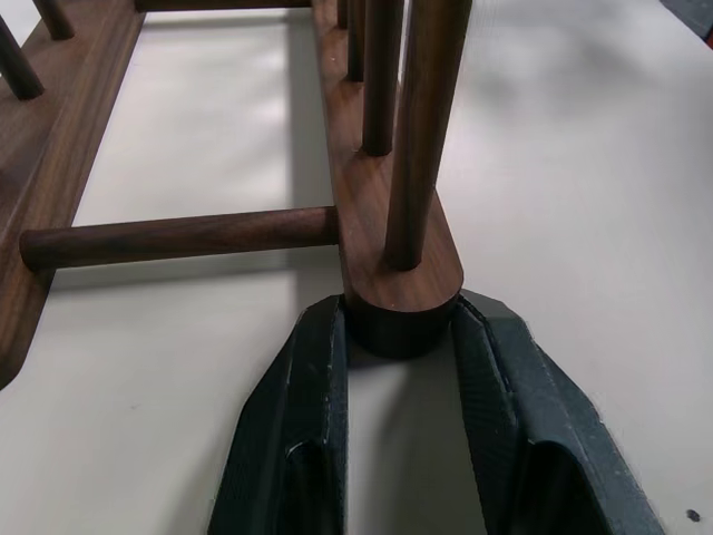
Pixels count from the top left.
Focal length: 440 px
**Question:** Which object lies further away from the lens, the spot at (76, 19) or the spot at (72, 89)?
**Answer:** I think the spot at (76, 19).

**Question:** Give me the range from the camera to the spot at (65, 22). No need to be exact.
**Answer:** It's roughly 15 centimeters from the lens.

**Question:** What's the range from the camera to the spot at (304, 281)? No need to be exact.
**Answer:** I'd say 11 centimeters.

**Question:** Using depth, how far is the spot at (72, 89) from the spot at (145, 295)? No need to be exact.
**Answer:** Somewhere around 7 centimeters.

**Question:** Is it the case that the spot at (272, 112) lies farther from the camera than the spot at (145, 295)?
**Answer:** yep

